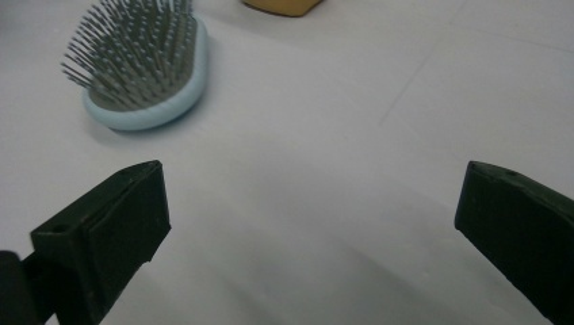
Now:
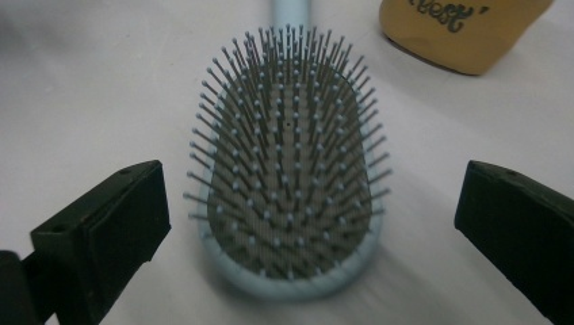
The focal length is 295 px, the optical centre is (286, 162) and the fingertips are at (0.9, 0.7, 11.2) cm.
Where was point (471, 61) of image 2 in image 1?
[290, 4]
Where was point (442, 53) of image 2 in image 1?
[270, 2]
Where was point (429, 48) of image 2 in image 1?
[263, 0]
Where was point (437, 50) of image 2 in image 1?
[267, 1]
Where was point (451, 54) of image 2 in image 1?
[276, 2]
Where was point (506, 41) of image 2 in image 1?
out of view
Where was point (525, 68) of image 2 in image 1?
[335, 9]
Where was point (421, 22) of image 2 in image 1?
out of view
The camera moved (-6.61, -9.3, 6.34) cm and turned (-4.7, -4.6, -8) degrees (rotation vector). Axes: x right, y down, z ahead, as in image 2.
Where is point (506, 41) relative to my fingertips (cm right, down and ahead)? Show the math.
Match in image 1: out of view, so can't triangulate
Depth ≈ 14.9 cm
Right of the camera = (x - centre x) * depth / focal length = (506 - 286) * 14.9 / 295 = 11.1 cm
Down from the camera = (y - centre y) * depth / focal length = (41 - 162) * 14.9 / 295 = -6.1 cm
Offset = (right, down, depth) - fingertips = (11.1, -6.1, 14.9) - (0.9, 0.7, 11.2) = (10.2, -6.8, 3.7) cm
If I closed now, would that point be between the fingertips? no
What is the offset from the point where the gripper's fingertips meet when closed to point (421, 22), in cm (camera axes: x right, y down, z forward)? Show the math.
Match in image 1: out of view, so can't triangulate
Depth ≈ 16.0 cm
Right of the camera = (x - centre x) * depth / focal length = (421 - 286) * 16.0 / 295 = 7.3 cm
Down from the camera = (y - centre y) * depth / focal length = (22 - 162) * 16.0 / 295 = -7.6 cm
Offset = (right, down, depth) - fingertips = (7.3, -7.6, 16.0) - (0.9, 0.7, 11.2) = (6.4, -8.3, 4.8) cm
If I closed now, would that point be between the fingertips? no
